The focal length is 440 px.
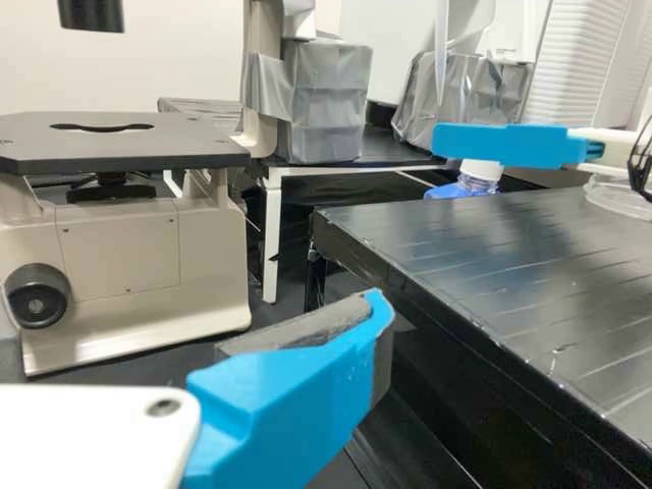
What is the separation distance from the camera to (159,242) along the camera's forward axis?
386 mm

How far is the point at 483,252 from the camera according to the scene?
0.896ft

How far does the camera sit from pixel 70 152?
311mm

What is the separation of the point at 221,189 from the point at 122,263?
10.3 cm

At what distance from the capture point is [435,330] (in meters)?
0.219

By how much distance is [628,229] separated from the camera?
34.2 centimetres

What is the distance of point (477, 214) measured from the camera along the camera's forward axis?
0.343 metres

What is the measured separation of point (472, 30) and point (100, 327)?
528mm

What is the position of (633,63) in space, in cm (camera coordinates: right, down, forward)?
(40.6, -24.1, 59.4)

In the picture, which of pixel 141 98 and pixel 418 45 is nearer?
pixel 418 45

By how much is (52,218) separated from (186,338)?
0.151m

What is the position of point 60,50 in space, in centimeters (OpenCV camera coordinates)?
(-52.5, -38.6, 88.9)

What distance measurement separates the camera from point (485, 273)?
24.5 cm

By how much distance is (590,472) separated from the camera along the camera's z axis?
6.06 inches

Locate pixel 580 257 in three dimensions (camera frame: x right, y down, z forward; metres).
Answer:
(0.158, 0.008, 0.280)

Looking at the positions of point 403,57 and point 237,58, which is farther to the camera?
point 237,58

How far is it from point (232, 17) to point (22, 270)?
32.77 inches

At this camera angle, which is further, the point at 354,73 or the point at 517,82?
the point at 517,82

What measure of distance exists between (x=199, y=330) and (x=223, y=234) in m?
0.095

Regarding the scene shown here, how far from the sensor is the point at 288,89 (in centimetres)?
39.8

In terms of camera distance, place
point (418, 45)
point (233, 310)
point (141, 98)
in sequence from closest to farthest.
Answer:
point (233, 310) < point (418, 45) < point (141, 98)

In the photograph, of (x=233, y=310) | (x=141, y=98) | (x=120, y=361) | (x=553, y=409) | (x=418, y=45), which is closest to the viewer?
(x=553, y=409)

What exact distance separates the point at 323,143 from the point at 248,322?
19.1 cm
